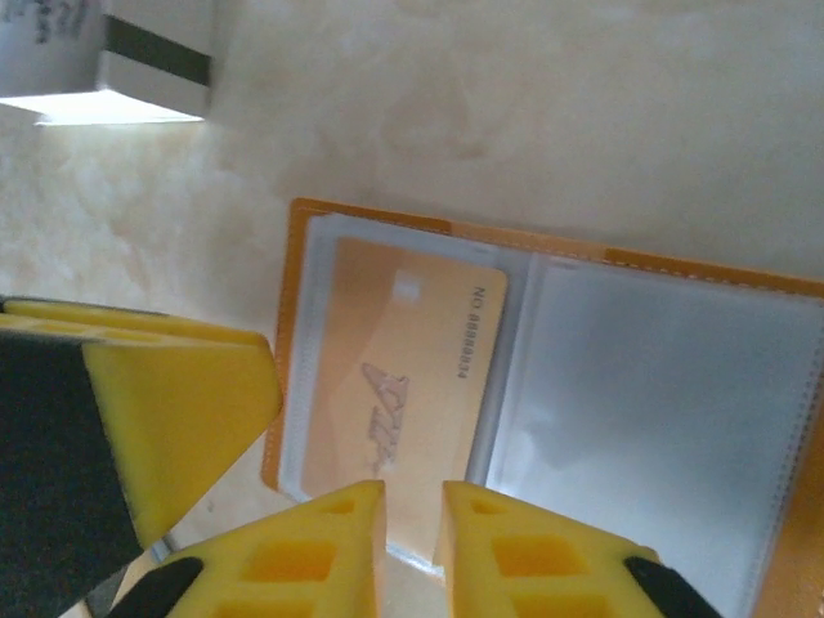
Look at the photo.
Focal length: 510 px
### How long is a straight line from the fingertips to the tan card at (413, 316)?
6.2 cm

